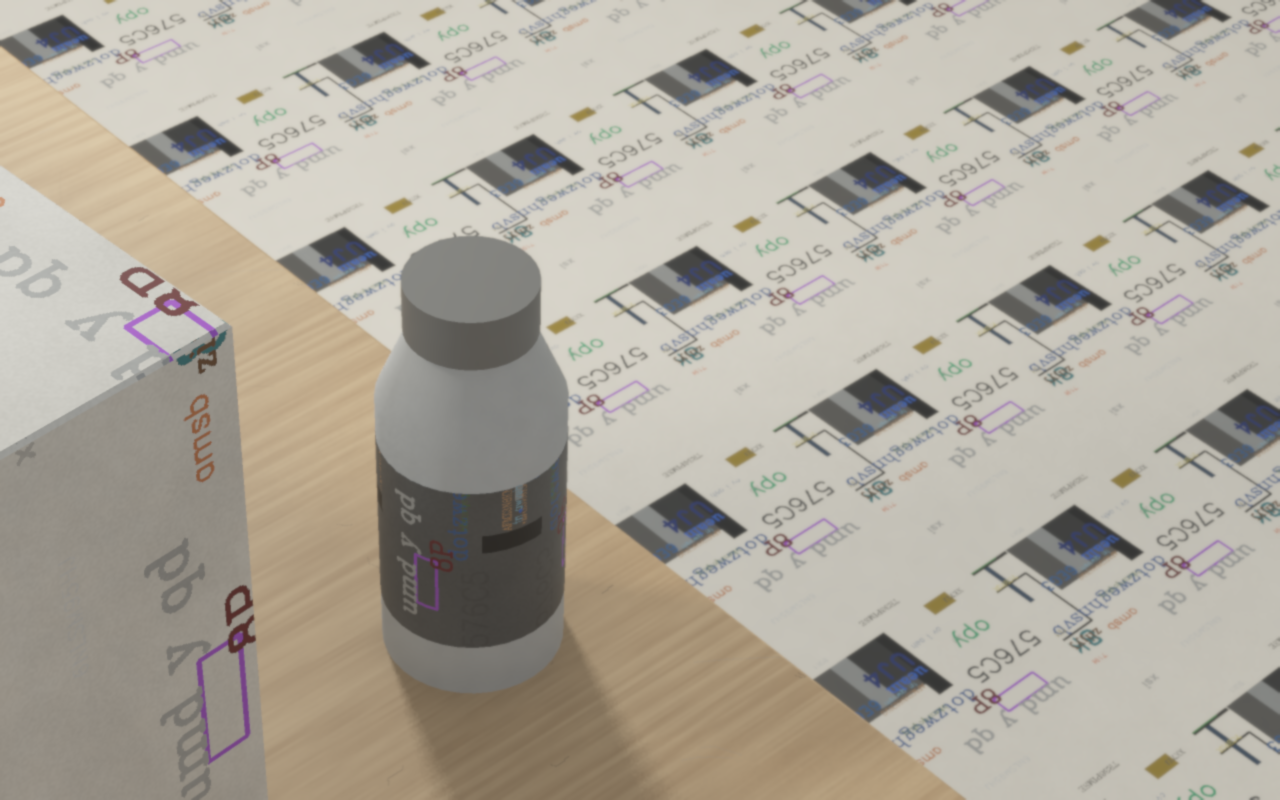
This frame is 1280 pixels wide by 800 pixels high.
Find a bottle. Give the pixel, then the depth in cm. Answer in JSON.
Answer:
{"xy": [471, 471], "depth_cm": 62.1}

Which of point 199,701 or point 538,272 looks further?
point 538,272

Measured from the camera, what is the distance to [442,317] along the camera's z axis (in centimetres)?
60.3

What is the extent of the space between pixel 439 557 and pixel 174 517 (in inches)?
6.57

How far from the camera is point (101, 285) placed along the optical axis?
469mm

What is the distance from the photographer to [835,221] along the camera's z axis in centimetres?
181.9

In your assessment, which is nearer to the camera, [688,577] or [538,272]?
[538,272]

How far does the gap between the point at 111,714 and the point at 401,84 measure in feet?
4.77

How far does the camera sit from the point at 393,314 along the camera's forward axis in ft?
5.69

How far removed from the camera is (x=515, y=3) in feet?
6.55

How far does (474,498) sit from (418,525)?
1.7cm

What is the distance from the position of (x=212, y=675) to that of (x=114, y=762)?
0.02m

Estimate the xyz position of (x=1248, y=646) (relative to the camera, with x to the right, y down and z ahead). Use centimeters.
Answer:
(32.6, 13.2, 154.5)

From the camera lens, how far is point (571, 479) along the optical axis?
5.340 feet

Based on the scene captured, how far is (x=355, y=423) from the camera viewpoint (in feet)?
2.41

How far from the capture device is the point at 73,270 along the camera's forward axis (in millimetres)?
471

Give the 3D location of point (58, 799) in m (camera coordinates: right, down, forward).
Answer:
(-0.099, 0.068, 0.489)
